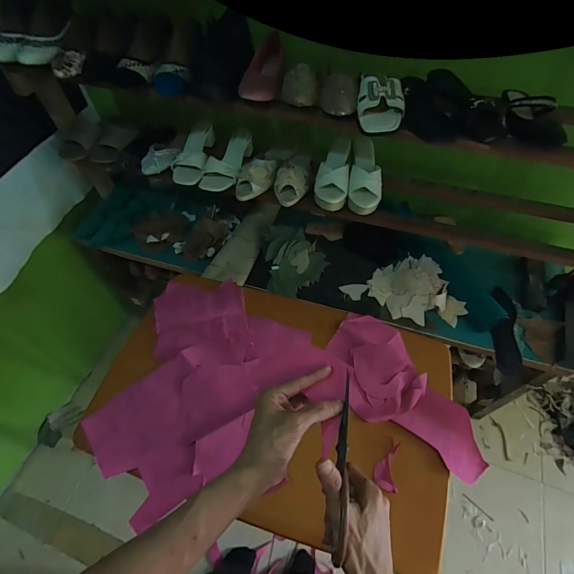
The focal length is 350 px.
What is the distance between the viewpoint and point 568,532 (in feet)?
3.875

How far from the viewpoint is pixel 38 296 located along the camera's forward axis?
119.3 centimetres

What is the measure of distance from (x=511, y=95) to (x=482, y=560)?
1380mm

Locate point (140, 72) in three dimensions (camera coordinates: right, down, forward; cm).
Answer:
(-31.0, -45.4, 73.1)

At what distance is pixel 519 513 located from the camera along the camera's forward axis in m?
1.204

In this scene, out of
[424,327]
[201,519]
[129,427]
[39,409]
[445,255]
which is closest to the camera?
[201,519]

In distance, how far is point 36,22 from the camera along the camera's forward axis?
30.78 inches

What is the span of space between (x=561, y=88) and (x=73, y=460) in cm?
194.4

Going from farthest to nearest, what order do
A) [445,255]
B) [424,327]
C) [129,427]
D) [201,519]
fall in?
[445,255] → [424,327] → [129,427] → [201,519]

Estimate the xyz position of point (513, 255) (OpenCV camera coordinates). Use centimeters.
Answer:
(70.0, -9.7, 106.9)

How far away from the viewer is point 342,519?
346 mm

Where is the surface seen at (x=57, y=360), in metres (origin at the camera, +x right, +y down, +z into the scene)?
(-0.905, 0.290, 1.359)

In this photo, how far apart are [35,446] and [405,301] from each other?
1.507m

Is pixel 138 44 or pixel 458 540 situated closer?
pixel 138 44

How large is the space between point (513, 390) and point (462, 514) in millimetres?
483

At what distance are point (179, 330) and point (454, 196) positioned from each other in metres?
0.799

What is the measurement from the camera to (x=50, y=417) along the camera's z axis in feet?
4.583

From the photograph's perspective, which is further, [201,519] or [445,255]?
[445,255]

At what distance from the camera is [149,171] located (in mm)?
933

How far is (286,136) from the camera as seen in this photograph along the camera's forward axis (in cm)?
103.6

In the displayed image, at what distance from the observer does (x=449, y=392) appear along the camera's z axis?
2.550 feet

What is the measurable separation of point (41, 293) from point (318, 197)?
102.5cm

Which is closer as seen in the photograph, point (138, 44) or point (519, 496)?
point (138, 44)
